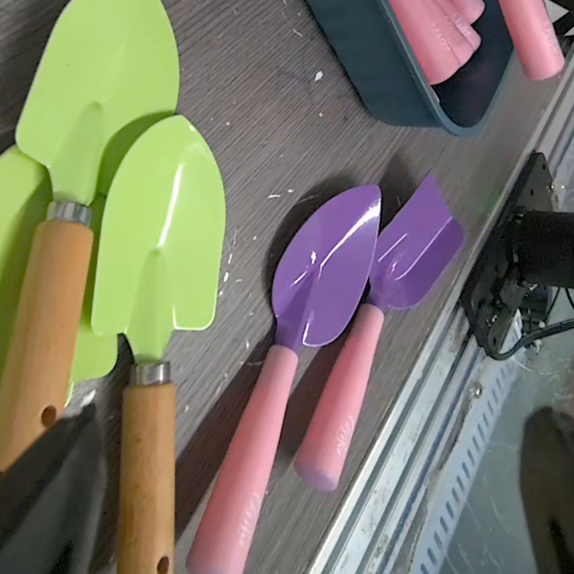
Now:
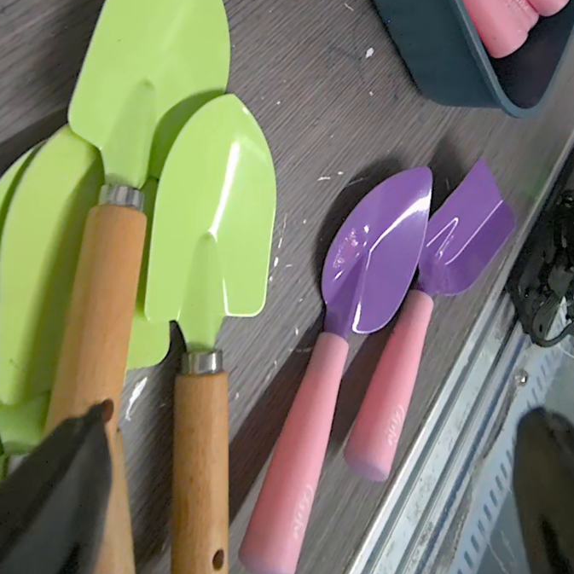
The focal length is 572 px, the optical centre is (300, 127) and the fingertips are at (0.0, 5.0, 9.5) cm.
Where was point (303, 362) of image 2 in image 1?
[253, 374]
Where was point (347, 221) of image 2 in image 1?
[296, 236]
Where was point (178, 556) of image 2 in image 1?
[123, 563]
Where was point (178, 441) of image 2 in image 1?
[125, 451]
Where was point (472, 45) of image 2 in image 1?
[412, 69]
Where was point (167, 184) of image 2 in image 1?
[115, 201]
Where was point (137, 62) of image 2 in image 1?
[86, 85]
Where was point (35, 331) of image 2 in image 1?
out of view
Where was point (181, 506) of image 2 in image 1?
[126, 514]
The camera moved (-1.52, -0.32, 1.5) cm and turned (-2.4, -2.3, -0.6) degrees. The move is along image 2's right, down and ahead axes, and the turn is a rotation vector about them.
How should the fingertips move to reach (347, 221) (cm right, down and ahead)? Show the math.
Same point in image 1: (296, 236)
Lens distortion: small
Corrected for the turn = (296, 236) rotated by (2.4, 2.3, 0.6) degrees = (318, 211)
Parallax in x = 318 - 347 = -29 px
Pixels from centre = 318 - 300 = 18 px
Depth = (focal length · move right - pixels from centre · move ahead) / parallax = (572 · (-1.52) - 18 · 1.5) / (-29) = (-869.44 - 27) / (-29) = -896.44 / (-29) = 30.9 cm
Right of the camera ≈ 2.6 cm
Down from the camera ≈ 4.8 cm
From the fingertips = (right, down, depth) - fingertips = (2.6, 4.8, 30.9) - (0.0, 5.0, 9.5) = (2.6, -0.2, 21.4) cm
Between the fingers? no
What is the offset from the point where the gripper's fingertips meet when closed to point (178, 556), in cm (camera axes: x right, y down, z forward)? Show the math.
Same point in image 1: (123, 563)
Lens distortion: small
Corrected for the turn = (123, 563) rotated by (2.4, 2.3, 0.6) degrees = (149, 520)
Parallax in y = 520 - 556 = -36 px
Pixels from centre = 520 - 127 = 393 px
Depth = (focal length · move down - pixels from centre · move ahead) / parallax = (572 · (-0.32) - 393 · 1.5) / (-36) = (-183.04 - 589.5) / (-36) = -772.54 / (-36) = 21.5 cm
Right of the camera ≈ -4.6 cm
Down from the camera ≈ 15.2 cm
From the fingertips = (right, down, depth) - fingertips = (-4.6, 15.2, 21.5) - (0.0, 5.0, 9.5) = (-4.6, 10.2, 12.0) cm
Between the fingers? no
